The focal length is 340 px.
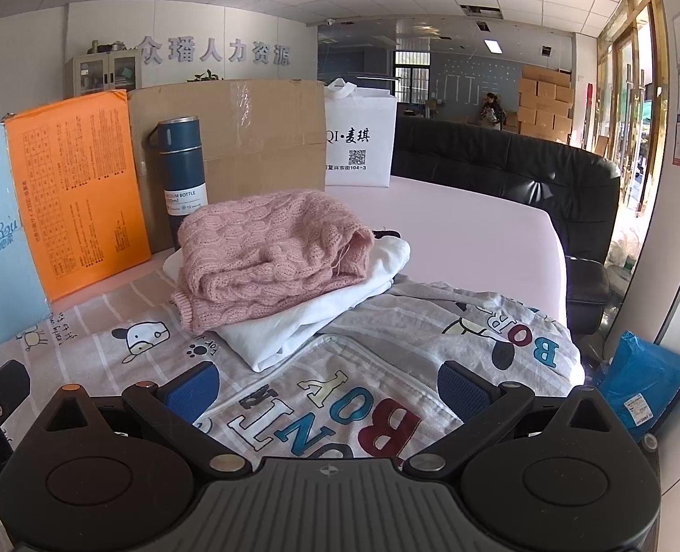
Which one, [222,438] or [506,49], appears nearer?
[222,438]

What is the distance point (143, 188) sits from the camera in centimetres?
45.7

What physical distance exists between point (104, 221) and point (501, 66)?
676.3 cm

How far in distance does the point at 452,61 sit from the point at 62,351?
694.7 cm

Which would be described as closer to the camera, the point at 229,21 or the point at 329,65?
the point at 229,21

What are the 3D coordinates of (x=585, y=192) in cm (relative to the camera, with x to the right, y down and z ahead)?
(119.5, -40.8, 130.2)

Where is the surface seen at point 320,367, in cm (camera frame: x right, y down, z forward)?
(-1.7, 8.1, 29.4)

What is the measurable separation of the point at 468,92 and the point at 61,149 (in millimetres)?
6652

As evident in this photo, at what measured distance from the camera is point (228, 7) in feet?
11.633

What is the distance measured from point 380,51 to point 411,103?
47.18 inches

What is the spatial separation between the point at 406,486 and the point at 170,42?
4798 millimetres

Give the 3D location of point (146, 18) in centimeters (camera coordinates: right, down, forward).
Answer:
(-227.5, -314.7, 270.9)

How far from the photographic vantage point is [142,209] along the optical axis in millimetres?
468

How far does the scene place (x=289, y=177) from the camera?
0.674 m

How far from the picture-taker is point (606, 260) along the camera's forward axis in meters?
1.331

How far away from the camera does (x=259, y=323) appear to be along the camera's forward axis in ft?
0.999

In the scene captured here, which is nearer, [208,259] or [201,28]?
[208,259]

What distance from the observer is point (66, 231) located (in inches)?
14.67

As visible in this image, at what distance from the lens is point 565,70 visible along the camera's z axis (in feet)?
13.896

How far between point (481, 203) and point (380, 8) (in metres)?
4.909

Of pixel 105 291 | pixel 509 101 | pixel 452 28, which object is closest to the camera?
pixel 105 291

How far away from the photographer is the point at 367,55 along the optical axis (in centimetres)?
548.9

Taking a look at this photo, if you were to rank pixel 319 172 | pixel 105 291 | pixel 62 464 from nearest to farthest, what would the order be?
pixel 62 464
pixel 105 291
pixel 319 172
